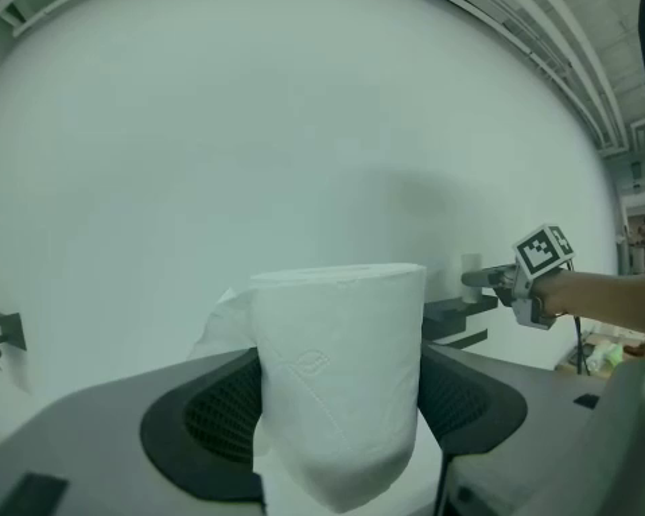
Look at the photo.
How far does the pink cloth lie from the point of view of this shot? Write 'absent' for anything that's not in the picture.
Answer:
absent
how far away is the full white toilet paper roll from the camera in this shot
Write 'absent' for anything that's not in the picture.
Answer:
The camera's distance to the full white toilet paper roll comes out to 6.2 centimetres.
